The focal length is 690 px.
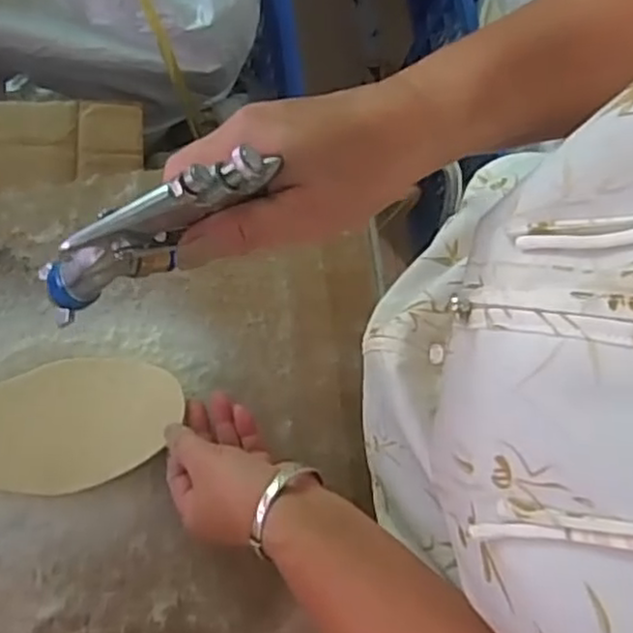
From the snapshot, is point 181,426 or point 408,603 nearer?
point 408,603

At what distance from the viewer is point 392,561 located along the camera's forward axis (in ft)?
1.32

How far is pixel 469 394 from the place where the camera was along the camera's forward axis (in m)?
0.29

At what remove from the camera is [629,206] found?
10.50 inches

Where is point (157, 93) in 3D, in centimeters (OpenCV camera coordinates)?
(-17.0, -23.7, 69.2)

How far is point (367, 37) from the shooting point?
1495 mm

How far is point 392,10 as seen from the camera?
1.53m

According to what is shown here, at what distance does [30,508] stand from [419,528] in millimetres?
265

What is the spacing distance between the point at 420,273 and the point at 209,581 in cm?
26.3

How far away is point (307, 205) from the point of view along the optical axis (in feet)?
0.98

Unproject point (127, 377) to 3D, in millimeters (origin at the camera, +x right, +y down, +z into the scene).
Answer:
(-146, 44, 521)

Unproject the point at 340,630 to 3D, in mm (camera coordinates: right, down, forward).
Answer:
(8, 155, 384)

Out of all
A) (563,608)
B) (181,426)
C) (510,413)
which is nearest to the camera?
(563,608)

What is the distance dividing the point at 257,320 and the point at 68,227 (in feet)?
0.57

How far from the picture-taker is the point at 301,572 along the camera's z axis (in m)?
0.40

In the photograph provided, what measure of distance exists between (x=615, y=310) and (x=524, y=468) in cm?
6.3

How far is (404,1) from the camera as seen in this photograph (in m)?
1.53

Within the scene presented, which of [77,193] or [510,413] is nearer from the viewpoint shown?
[510,413]

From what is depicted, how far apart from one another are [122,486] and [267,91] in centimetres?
63.8

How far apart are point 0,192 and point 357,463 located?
1.188 ft

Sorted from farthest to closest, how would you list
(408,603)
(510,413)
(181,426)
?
(181,426), (408,603), (510,413)

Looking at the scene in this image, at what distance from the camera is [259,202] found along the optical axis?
11.72 inches
